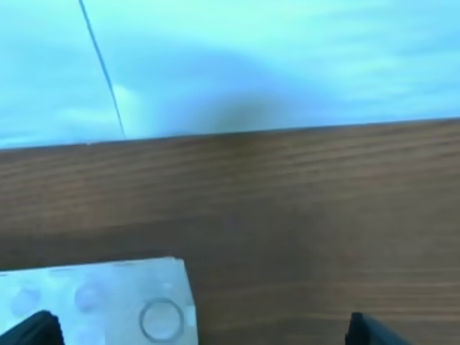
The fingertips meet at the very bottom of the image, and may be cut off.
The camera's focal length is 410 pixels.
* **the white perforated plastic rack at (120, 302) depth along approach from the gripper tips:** 0.069 m
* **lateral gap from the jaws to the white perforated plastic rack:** left 0.045 m
